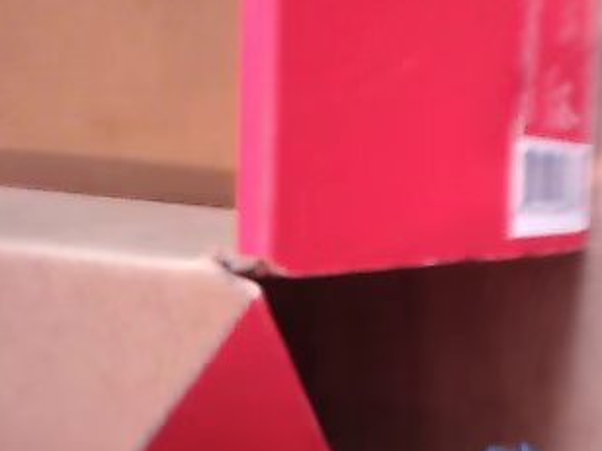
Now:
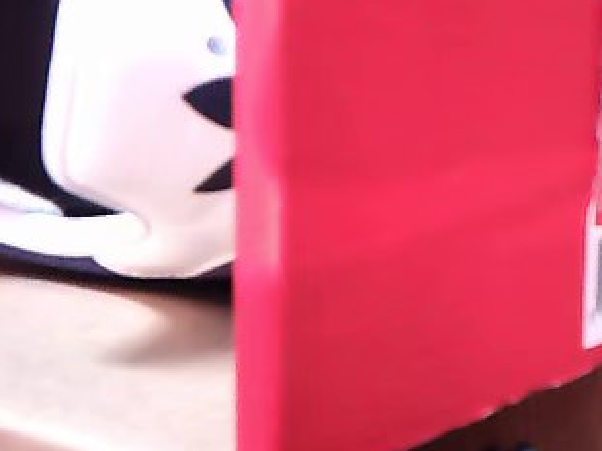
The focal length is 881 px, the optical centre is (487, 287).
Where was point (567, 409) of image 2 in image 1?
[483, 343]
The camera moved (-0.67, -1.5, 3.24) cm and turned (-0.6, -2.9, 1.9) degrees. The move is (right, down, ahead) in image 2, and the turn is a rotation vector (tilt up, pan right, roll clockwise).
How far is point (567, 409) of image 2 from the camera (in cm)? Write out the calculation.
In image 1: (483, 343)
Lens distortion: small
Without the rotation = (483, 343) rotated by (0.6, 2.9, -1.9) degrees = (529, 333)
Parallax in y = 333 − 409 = -76 px
Pixels from centre = 333 − 287 = 46 px
Depth = (focal length × move down − pixels from centre × move ahead) ÷ parallax = (881 × (-1.5) − 46 × 3.24) ÷ (-76) = (-1321.5 − 149.04) ÷ (-76) = -1470.54 ÷ (-76) = 19.3 cm
